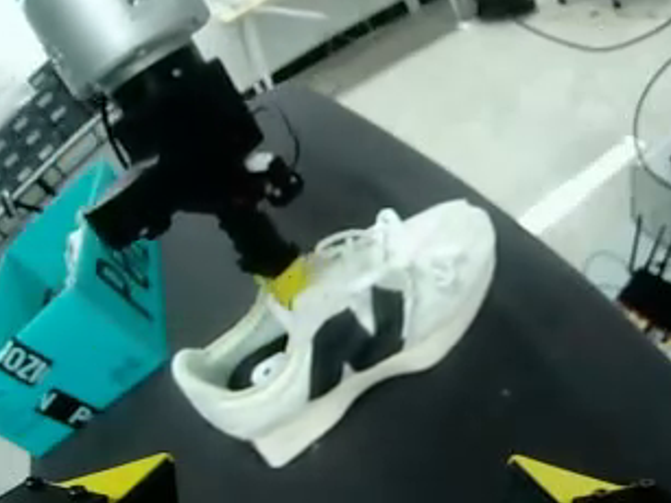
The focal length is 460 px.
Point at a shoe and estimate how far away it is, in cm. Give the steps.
Location: (396, 291)
Edge pixels: (205, 418), (492, 227)
Apparent span = sqrt((492 - 205)^2 + (418 - 227)^2) = 345 px
Physical span: about 27.9 cm
Depth = focal length * physical span / apparent span = 460 * 27.9 / 345 = 37.2 cm
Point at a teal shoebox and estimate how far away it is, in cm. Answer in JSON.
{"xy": [66, 340], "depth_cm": 45.0}
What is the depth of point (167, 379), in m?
0.513
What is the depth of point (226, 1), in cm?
259.0
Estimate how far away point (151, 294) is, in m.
0.597
